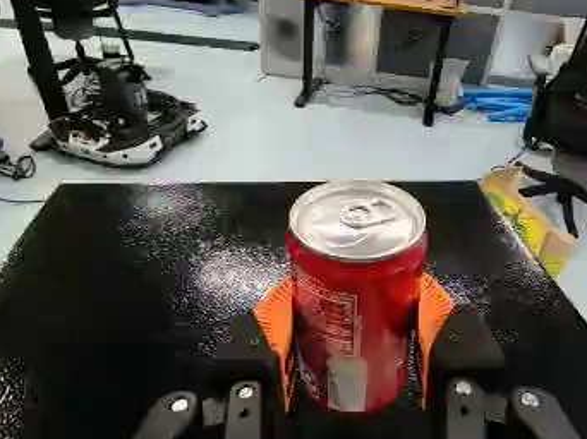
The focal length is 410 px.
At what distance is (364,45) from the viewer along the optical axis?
283.8 centimetres

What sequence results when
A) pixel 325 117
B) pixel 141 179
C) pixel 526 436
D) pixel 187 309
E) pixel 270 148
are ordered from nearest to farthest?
pixel 526 436
pixel 187 309
pixel 141 179
pixel 270 148
pixel 325 117

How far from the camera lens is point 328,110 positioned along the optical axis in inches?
107.00

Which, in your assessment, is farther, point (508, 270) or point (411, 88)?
point (411, 88)

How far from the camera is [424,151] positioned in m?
2.27

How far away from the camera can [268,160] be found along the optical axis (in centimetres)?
216.0

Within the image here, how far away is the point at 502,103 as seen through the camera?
2.60 meters

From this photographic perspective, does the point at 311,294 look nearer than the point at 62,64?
Yes

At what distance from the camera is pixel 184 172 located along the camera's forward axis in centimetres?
205.7

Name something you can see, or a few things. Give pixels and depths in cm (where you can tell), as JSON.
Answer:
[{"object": "wooden-topped table", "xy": [378, 0], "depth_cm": 227.6}, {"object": "red soda can", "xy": [357, 311]}]

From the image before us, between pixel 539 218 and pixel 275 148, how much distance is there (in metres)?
1.39

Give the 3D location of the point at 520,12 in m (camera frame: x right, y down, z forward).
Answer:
(1.459, -1.336, 2.460)

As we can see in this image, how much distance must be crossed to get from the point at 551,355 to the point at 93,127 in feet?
7.17

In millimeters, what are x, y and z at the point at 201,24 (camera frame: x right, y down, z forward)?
(-870, -1905, 4210)

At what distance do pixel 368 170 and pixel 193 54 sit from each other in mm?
2194

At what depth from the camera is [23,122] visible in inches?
95.55

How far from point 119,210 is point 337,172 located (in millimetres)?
1712

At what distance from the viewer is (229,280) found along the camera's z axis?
345 mm
